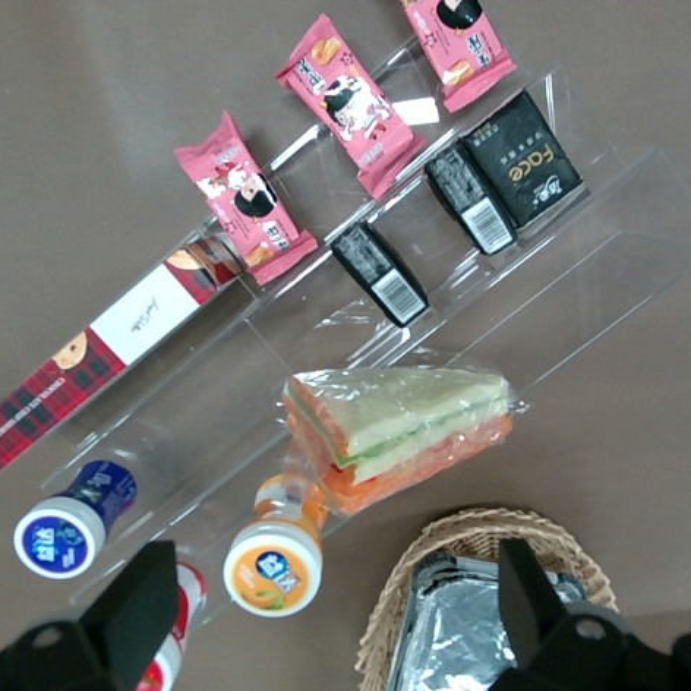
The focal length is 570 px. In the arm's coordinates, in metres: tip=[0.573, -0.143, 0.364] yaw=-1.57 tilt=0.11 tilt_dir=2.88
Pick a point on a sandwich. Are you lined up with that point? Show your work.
Sandwich: at (400, 416)
Spot straight below the gripper: (380, 316)
Error right in the picture ≈ 0.017 m
Error up in the picture ≈ -0.015 m
Picture right, in the arm's axes = (cos(yaw), sin(yaw)) = (cos(-1.57), sin(-1.57)) = (0.001, -1.000)
Picture up, in the arm's axes = (-sin(yaw), cos(yaw)) = (1.000, 0.001)
Move = error right · picture right + error up · picture up = 0.017 · (0.001, -1.000) + (-0.015) · (1.000, 0.001) = (-0.015, -0.017) m
New position = tip + move = (0.573, -0.143) + (-0.015, -0.017) = (0.558, -0.160) m
Length of the move = √((-0.015)² + (-0.017)²) = 0.023 m
Lined up (within 0.02 m)? 0.023 ≥ 0.02, so no
